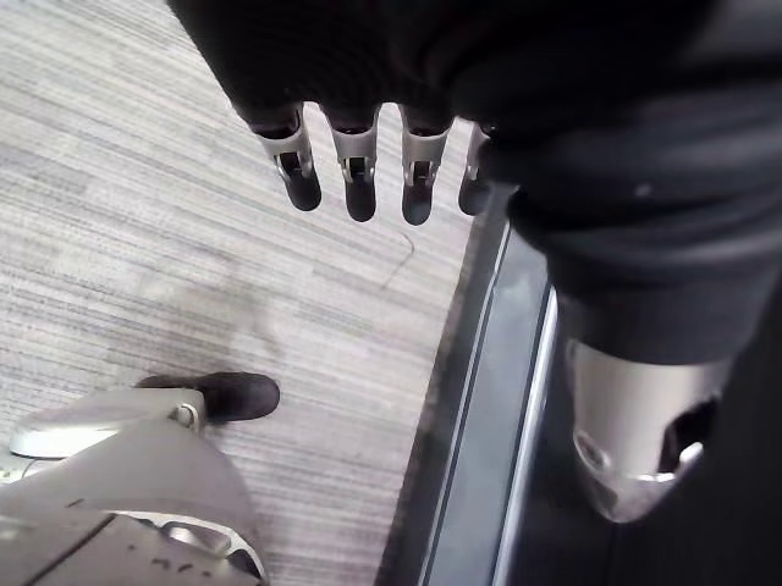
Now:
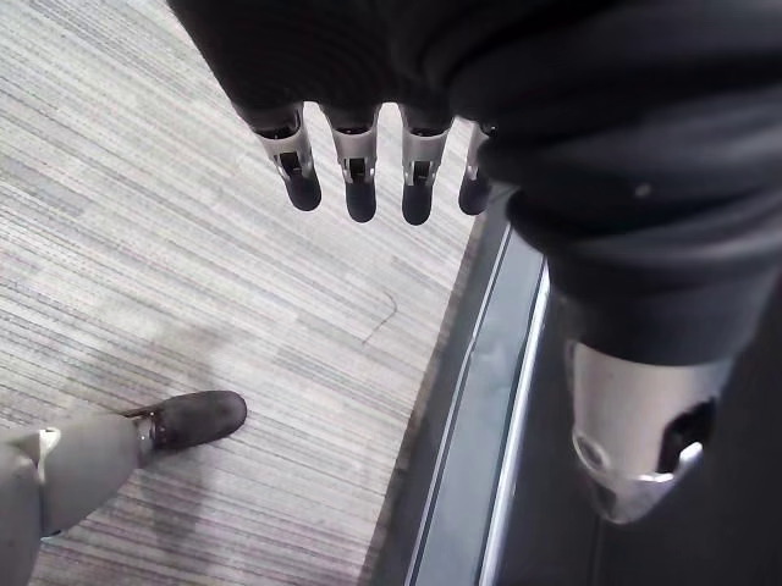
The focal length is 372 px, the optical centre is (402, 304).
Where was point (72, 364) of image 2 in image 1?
[110, 336]
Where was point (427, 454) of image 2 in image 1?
[453, 390]
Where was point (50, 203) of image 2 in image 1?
[53, 184]
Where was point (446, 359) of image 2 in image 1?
[469, 295]
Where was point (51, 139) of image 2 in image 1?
[40, 116]
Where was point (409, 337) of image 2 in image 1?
[430, 276]
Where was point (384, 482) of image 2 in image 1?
[415, 417]
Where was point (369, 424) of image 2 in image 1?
[396, 365]
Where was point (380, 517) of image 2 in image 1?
[413, 448]
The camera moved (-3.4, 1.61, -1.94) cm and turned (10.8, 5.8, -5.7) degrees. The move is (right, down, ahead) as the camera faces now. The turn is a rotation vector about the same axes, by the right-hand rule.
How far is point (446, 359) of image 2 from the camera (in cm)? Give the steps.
Same point in image 1: (469, 295)
Lens distortion: small
With the camera's turn undone = (469, 295) rotated by (-10.8, -5.8, 5.7) degrees = (428, 370)
Shift in x = 428 - 446 = -18 px
Pixels from centre = 428 - 402 = 26 px
Depth = (focal length * move right - pixels from centre * move ahead) / shift = (372 * (-3.4) - 26 * (-1.94)) / (-18) = (-1264.8 - (-50.44)) / (-18) = -1214.36 / (-18) = 67.5 cm
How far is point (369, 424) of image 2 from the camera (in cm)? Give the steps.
Same point in image 1: (396, 365)
Lens distortion: small
With the camera's turn undone = (396, 365) rotated by (-10.8, -5.8, 5.7) degrees = (347, 438)
Shift in x = 347 - 369 = -22 px
Pixels from centre = 347 - 402 = -55 px
Depth = (focal length * move right - pixels from centre * move ahead) / shift = (372 * (-3.4) - (-55) * (-1.94)) / (-22) = (-1264.8 - 106.7) / (-22) = -1371.5 / (-22) = 62.3 cm
